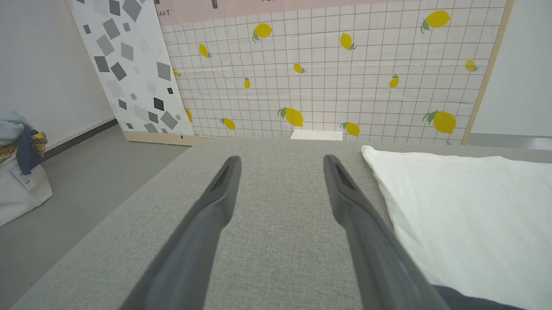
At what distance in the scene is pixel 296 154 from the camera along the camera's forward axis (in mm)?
405

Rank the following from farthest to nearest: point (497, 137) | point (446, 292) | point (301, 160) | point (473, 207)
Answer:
point (497, 137) > point (301, 160) > point (473, 207) > point (446, 292)

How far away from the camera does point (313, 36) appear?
79.7 centimetres

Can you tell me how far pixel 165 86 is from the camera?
3.608 ft

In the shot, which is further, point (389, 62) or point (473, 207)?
point (389, 62)

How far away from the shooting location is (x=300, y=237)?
242 mm

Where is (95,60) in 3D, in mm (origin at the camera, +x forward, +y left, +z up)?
(1126, 976, 480)

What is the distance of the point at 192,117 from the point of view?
1.158 m

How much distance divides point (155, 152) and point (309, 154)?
3.893 ft

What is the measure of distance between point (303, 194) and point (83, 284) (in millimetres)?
280

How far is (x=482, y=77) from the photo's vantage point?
707 mm

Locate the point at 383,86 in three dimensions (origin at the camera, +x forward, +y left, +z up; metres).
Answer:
(0.817, -0.427, 0.238)

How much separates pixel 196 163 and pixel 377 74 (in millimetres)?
739

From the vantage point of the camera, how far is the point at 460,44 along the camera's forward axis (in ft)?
2.230

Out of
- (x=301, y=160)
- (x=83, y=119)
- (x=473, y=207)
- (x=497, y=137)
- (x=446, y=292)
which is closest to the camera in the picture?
(x=446, y=292)

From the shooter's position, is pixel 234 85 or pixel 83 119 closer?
pixel 234 85

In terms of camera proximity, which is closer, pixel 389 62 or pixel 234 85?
pixel 389 62

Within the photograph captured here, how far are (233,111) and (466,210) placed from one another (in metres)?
0.965

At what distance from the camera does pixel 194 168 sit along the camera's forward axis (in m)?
0.405

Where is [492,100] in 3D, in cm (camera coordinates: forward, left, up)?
(89.4, -97.3, 20.8)

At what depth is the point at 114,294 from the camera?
0.209m

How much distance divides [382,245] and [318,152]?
34.6 cm

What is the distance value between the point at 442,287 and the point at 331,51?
805 mm
